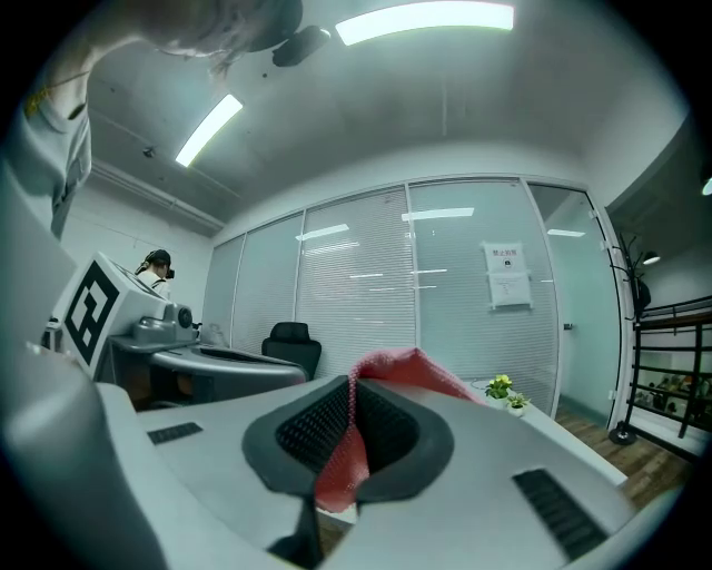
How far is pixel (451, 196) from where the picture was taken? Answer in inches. 46.5 in
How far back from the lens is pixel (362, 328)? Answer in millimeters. 1250 mm
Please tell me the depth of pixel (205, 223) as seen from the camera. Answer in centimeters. 208.1 cm
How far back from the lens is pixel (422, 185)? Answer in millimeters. 1280 mm
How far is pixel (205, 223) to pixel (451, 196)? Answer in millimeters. 3391 mm
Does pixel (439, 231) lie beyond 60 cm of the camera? Yes
